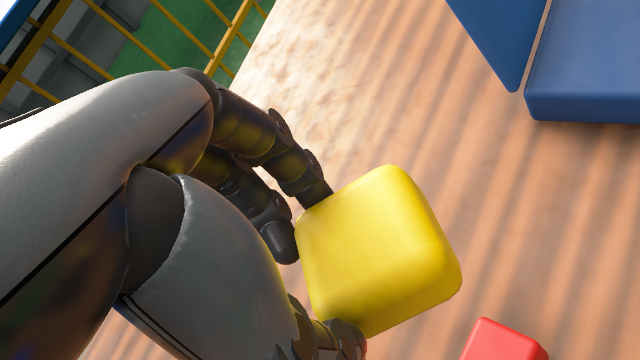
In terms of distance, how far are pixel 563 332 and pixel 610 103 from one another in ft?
0.666

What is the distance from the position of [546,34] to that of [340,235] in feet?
1.306

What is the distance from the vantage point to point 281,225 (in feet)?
0.635

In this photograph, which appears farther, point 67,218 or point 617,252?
point 617,252

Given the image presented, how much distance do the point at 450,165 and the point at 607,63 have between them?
173mm

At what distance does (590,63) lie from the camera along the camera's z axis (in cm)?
42.0

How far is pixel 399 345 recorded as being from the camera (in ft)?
1.453

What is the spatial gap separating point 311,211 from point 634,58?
0.368m

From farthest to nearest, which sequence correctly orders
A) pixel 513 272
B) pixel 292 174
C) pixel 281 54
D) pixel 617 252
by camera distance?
pixel 281 54 > pixel 513 272 > pixel 617 252 > pixel 292 174

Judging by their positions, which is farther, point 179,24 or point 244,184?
point 179,24

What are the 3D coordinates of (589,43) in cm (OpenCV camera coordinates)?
(25.3, -12.8, 43.0)

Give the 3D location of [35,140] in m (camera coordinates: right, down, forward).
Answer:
(-0.045, -0.006, 0.073)

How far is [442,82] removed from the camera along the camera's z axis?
1.873 ft

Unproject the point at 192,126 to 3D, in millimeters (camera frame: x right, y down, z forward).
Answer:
(-30, -13, 109)

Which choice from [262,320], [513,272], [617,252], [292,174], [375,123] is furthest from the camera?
[375,123]

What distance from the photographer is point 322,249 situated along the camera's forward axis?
0.176 metres

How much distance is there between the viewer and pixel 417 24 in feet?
2.119

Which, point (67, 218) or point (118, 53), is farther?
point (118, 53)

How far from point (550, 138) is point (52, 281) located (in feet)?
1.585

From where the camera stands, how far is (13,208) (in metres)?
0.061

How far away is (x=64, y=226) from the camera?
0.065 m

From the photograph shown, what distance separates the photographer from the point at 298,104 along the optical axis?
0.705m

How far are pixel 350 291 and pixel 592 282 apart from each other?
0.311 m
